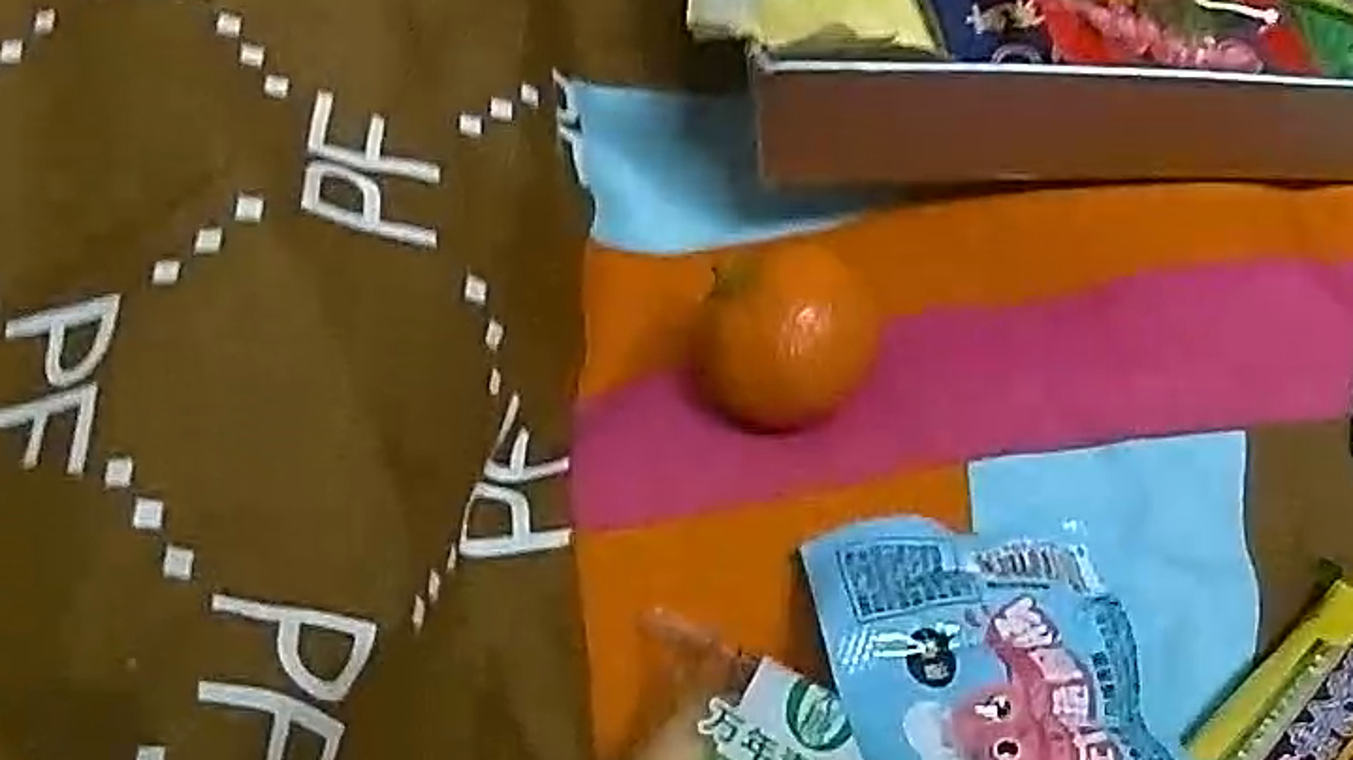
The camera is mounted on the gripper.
In this wrist-camera shot, is the light blue packet to the right or the left of the grey metal tray at 1312,155?
(A) right (B) left
Answer:
(B) left
If the grey metal tray at 1312,155 were slid to the light blue packet, which way would it move in the image, down or up?
(A) up (B) down
Answer:
(B) down
Looking at this image, is the orange fruit at 789,337 placed to the right or the left of the grey metal tray at 1312,155?
(A) right (B) left
Answer:
(B) left
